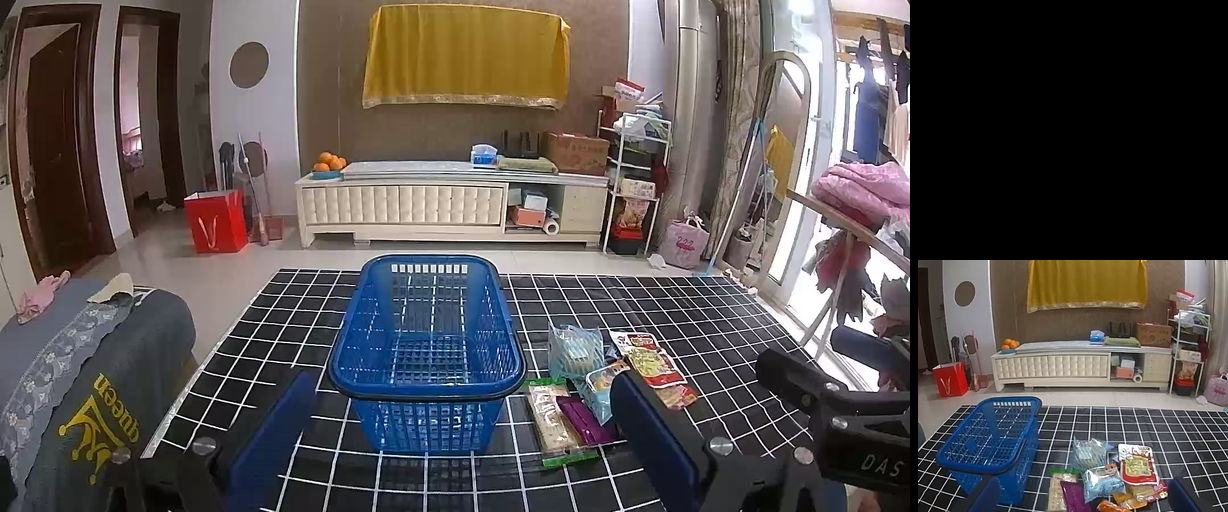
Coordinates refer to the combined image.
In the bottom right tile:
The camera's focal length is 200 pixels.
Operator: Can you tell how far the purple bar near column 1074, row 496 is from the camera?
[A] 1092 mm
[B] 498 mm
[C] 336 mm
[D] 737 mm
Robot: C
Operator: Depth of the green-edged cracker pack near column 1059, row 492 from the viewer?
[A] 1022 mm
[B] 605 mm
[C] 358 mm
Robot: C
Operator: Quick one: the pale blue bag near column 1102, row 485 nearer the lens than the red-and-yellow pack near column 1138, row 466?
[A] No
[B] Yes
Robot: B
Operator: Tell me the distance from the viewpoint to the black grid-patterned table near column 1197, row 459.
[A] 260 mm
[B] 427 mm
Robot: B
Operator: Next, the distance between the red-and-yellow pack near column 1138, row 466 and the black grid-patterned table near column 1197, row 459.
[A] 127 mm
[B] 189 mm
Robot: B
